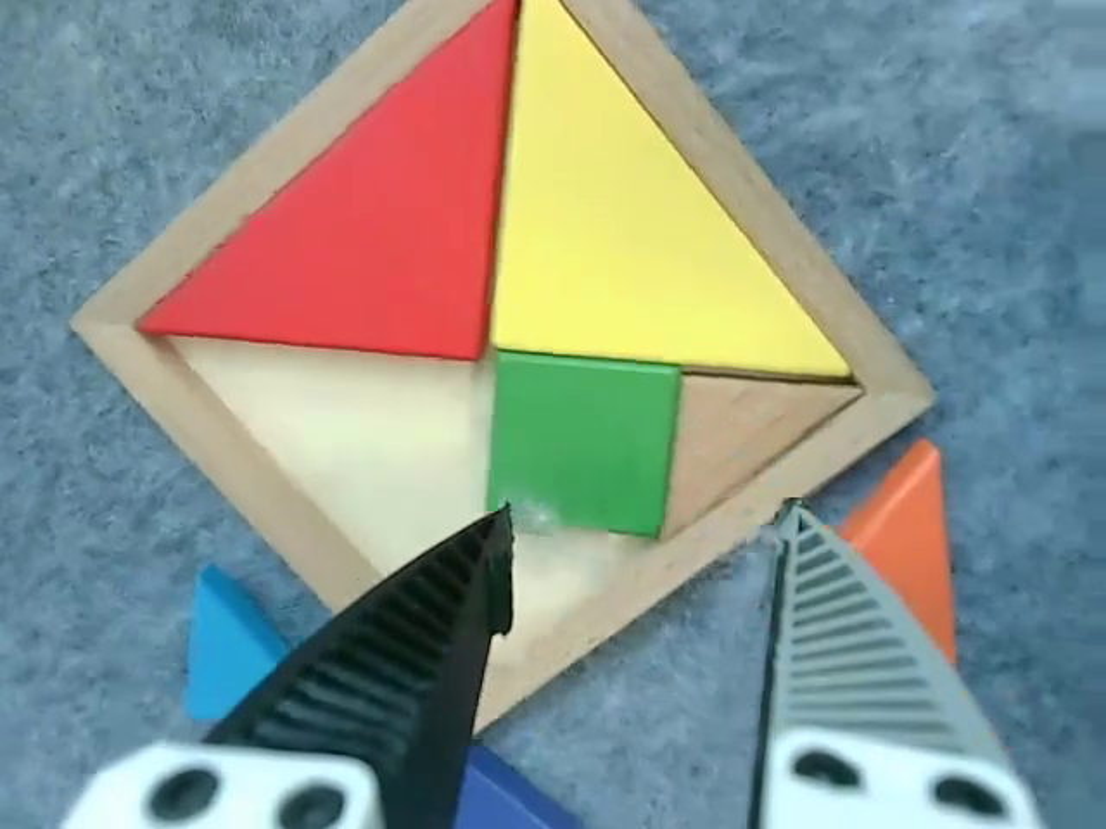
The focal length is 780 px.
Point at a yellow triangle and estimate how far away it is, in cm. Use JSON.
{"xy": [624, 263], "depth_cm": 14.1}
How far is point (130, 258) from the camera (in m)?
0.157
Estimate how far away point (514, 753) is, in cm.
17.0
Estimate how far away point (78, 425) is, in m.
0.164
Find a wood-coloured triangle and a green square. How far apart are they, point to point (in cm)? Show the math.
Wood-coloured triangle: pixel (738, 422), depth ≈ 14.5 cm
Green square: pixel (581, 427), depth ≈ 14.7 cm
Gap across the image ≈ 2.9 cm
Depth gap = 14.7 - 14.5 = 0.2 cm
Straight-line distance = √(gap across the image² + depth gap²) = √(2.9² + 0.2²) = 2.9 cm
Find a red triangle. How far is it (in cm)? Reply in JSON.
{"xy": [367, 258], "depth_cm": 14.5}
